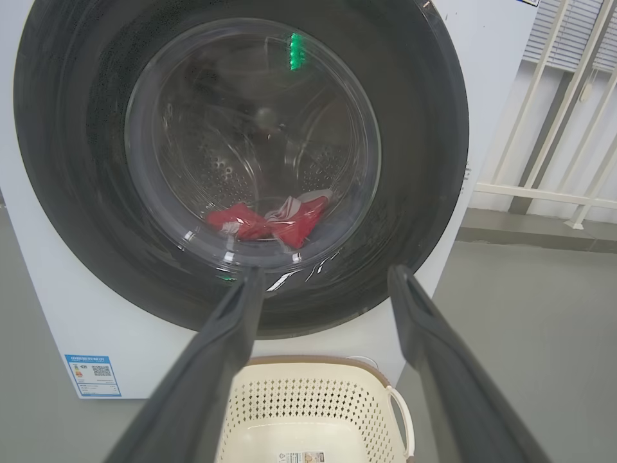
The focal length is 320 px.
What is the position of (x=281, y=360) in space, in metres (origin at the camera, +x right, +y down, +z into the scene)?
(-0.047, 0.228, 0.544)

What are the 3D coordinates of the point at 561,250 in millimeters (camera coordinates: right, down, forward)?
(1262, 94, 1474)

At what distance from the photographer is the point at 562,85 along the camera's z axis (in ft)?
4.604

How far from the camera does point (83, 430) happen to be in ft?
1.741

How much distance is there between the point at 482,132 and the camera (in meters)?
0.401

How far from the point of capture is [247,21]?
0.328m

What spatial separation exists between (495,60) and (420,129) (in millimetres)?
132

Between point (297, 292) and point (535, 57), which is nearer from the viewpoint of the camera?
point (297, 292)

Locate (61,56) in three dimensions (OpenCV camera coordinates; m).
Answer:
(-0.236, -0.167, 0.309)

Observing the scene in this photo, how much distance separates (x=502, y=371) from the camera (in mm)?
751

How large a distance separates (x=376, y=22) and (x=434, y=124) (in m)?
0.117

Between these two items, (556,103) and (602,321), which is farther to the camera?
(556,103)

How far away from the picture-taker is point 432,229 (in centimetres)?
40.1

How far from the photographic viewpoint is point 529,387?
2.339 ft

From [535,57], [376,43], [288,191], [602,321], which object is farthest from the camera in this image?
[535,57]

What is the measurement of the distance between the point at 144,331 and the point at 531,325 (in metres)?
1.067

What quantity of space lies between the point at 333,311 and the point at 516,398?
0.575 m

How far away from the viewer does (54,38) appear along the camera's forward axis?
0.300 meters

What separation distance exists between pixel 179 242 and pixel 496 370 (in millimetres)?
800

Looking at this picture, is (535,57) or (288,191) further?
(535,57)

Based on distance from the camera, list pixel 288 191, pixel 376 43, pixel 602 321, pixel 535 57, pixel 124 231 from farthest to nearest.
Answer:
pixel 535 57 > pixel 602 321 > pixel 288 191 > pixel 124 231 > pixel 376 43

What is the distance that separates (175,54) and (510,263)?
1422 millimetres

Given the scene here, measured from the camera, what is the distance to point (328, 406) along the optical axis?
22.88 inches
